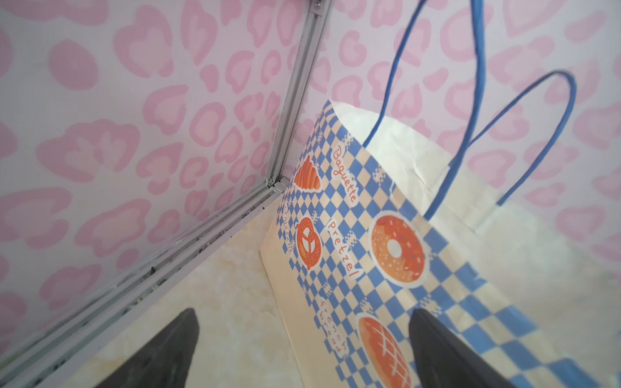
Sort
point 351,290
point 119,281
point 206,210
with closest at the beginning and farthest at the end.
point 351,290 < point 119,281 < point 206,210

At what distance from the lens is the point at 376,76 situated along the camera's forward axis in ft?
1.444

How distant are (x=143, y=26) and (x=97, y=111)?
0.092 meters

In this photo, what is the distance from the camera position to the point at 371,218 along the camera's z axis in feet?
0.575

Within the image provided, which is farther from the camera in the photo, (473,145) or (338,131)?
(473,145)

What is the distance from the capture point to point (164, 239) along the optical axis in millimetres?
387

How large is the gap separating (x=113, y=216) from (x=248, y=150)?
0.262m

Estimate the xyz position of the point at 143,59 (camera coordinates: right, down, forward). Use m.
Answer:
(-0.178, -0.134, 0.231)

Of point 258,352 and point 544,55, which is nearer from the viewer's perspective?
point 258,352

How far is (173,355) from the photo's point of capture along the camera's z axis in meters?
0.076

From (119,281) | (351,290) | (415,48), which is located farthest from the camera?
(415,48)

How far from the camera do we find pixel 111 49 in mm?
204

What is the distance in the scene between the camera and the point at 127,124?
246mm

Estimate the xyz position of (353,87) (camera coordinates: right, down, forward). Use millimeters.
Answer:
(87, -207, 465)

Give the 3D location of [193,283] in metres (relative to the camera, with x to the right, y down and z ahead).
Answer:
(-0.176, 0.126, 0.328)

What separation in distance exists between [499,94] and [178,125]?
0.505m

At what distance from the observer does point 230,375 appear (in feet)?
0.872

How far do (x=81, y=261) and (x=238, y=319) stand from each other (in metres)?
0.212

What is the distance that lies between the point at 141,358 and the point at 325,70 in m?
0.508

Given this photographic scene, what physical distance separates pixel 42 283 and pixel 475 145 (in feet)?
2.160

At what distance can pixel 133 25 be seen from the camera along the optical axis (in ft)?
0.690

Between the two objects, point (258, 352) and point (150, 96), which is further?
point (258, 352)

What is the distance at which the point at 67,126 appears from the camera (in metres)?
0.202
